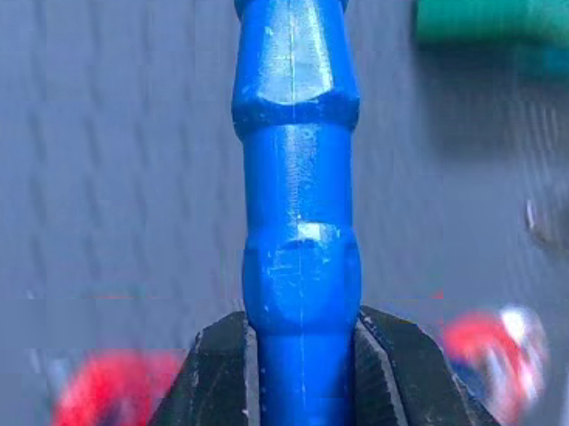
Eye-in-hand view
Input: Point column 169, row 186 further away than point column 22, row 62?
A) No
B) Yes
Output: B
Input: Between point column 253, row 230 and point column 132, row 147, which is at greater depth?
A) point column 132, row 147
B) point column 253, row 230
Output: A
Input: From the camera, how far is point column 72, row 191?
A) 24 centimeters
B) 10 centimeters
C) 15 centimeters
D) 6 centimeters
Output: A
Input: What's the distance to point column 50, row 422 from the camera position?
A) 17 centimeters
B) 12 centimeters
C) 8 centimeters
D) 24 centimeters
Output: D
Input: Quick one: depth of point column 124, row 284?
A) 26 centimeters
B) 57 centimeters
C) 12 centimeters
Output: A
